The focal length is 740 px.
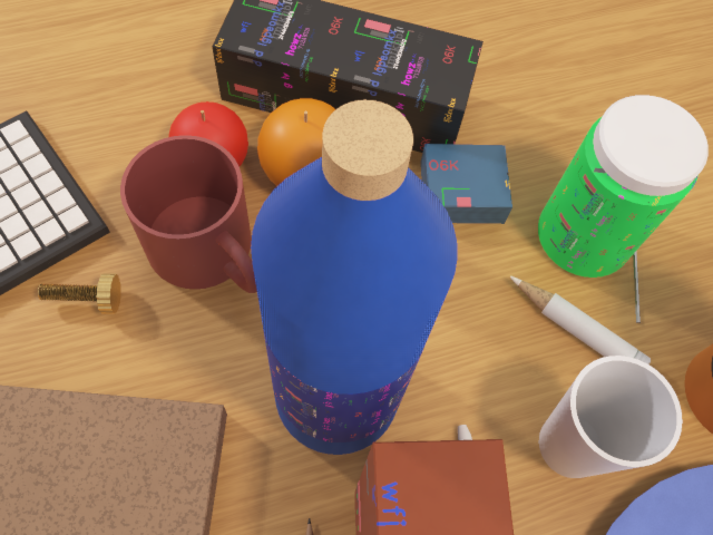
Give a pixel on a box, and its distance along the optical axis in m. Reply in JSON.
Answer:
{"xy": [469, 181], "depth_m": 0.573}

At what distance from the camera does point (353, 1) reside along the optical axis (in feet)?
2.234

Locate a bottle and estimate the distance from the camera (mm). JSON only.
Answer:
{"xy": [350, 279], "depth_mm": 276}

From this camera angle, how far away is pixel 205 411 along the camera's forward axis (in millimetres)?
486

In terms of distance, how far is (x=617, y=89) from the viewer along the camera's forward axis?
65.5cm

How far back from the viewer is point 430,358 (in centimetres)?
53.9

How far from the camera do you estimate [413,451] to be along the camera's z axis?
1.139 ft

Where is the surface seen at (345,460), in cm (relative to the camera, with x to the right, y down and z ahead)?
(-0.7, 13.2, 50.5)

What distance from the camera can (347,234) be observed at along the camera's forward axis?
26.5cm

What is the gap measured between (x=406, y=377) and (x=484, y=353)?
171mm

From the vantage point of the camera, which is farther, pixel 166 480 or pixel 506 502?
pixel 166 480

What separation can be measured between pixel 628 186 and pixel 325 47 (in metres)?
0.253

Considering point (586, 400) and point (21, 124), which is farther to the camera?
point (21, 124)

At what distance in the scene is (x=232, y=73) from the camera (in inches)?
23.16

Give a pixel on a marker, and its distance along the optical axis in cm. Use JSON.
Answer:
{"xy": [579, 323], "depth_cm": 53.9}

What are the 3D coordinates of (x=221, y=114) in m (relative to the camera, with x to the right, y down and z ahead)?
(-0.102, -0.115, 0.555)

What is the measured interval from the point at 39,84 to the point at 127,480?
35.1 cm

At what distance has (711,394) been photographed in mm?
506

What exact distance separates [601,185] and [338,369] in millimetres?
240

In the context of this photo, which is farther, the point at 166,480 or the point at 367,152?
the point at 166,480
